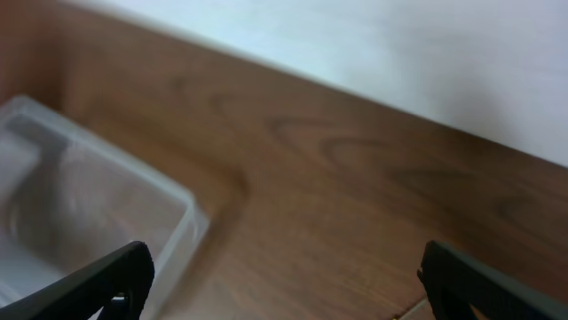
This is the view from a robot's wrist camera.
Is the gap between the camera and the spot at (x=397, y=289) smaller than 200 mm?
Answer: No
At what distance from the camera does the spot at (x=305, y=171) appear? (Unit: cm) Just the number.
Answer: 41.7
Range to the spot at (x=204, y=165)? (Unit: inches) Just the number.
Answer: 17.1
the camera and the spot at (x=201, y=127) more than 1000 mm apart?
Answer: No
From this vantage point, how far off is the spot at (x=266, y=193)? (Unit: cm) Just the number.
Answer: 40.9
